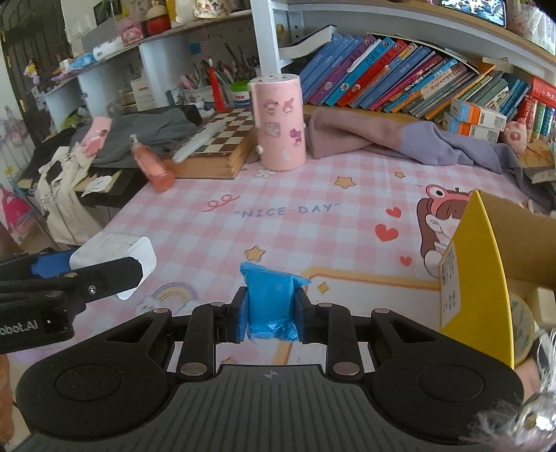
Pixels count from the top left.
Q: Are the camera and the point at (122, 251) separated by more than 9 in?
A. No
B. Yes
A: A. No
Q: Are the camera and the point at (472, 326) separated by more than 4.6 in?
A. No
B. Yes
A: B. Yes
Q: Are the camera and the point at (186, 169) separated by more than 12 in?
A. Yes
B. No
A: A. Yes
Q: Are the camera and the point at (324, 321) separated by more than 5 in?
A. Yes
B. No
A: B. No
